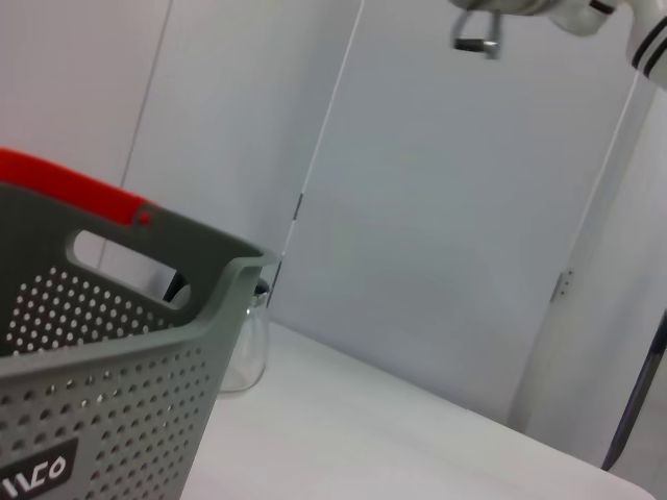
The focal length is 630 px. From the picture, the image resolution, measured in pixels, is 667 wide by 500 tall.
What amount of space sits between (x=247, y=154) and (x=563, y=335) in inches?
19.02

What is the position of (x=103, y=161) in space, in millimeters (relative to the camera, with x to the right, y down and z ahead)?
(-205, -85, 589)

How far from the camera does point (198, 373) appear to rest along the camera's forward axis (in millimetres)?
348

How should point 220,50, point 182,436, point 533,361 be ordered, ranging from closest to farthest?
point 182,436 → point 220,50 → point 533,361

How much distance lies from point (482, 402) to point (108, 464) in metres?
0.667

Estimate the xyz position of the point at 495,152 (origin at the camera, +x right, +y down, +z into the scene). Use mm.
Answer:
(228, -137, 860)

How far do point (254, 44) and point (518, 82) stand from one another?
0.354 metres

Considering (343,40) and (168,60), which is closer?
(168,60)

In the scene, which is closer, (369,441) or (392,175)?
(369,441)

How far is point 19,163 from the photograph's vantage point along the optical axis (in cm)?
47.3

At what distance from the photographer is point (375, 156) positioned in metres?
0.910

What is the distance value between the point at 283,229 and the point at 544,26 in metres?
0.453

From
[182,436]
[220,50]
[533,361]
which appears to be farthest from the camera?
[533,361]

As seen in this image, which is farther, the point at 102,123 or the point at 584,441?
the point at 584,441

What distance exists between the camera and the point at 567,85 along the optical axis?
0.834 metres

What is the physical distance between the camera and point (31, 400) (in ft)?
0.779

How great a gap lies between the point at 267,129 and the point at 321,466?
0.454m

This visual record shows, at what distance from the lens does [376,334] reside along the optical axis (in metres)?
0.917

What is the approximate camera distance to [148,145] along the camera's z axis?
0.639 m

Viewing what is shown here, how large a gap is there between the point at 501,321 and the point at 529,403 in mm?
118

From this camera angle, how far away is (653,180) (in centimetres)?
84.6

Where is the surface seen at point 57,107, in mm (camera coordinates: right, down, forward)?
(-222, -121, 529)

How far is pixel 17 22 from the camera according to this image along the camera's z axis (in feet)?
1.563
